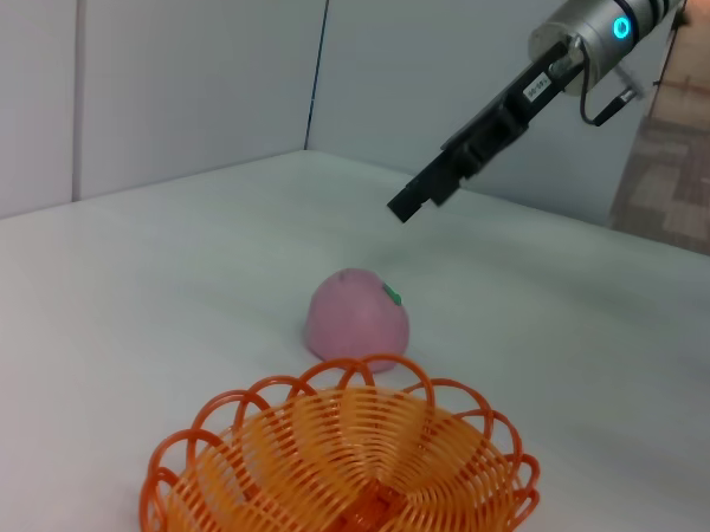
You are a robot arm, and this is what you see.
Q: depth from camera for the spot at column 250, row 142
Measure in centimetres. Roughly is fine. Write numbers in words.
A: eighty-five centimetres
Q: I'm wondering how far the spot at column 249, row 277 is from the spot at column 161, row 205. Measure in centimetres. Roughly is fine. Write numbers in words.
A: seventeen centimetres
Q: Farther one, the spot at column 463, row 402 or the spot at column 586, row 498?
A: the spot at column 463, row 402
